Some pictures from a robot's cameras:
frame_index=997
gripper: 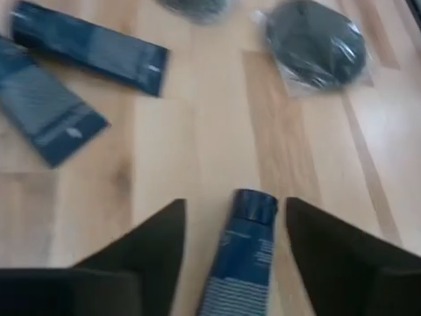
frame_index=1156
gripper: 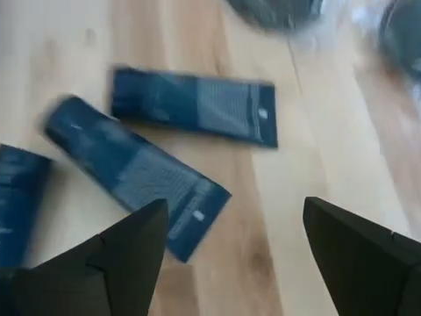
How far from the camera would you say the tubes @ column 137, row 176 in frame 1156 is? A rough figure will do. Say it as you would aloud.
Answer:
Sixteen centimetres.
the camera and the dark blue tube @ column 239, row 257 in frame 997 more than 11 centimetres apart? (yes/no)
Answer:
Yes.
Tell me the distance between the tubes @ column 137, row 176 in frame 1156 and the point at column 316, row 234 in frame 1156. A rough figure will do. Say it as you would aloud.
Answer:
Ten centimetres.
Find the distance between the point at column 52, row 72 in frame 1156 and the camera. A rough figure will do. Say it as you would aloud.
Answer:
Nineteen centimetres.
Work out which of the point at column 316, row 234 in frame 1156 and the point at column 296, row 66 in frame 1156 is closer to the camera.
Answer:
The point at column 316, row 234 in frame 1156.
